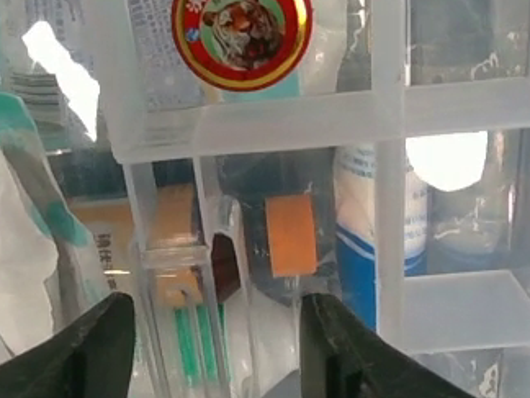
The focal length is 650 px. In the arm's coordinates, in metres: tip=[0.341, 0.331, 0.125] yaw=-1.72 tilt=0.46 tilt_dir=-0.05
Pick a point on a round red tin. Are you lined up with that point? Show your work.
Round red tin: pixel (241, 15)
Where the gripper would land: (216, 302)
Error right in the image ≈ 0.005 m
Error up in the image ≈ 0.065 m
Image right, in the arm's axes = (cos(yaw), sin(yaw)) = (cos(-1.72), sin(-1.72)) = (-0.149, -0.989)
Image up, in the arm's axes = (-sin(yaw), cos(yaw)) = (0.989, -0.149)
Move = error right · image right + error up · image up = 0.005 · (-0.149, -0.989) + 0.065 · (0.989, -0.149) = (0.064, -0.015) m
Goal = tip + move = (0.341, 0.331) + (0.064, -0.015) = (0.405, 0.316) m
Distance to move = √(0.064² + (-0.015)²) = 0.066 m
Lined up (within 0.02 m)? 0.066 ≥ 0.02, so no
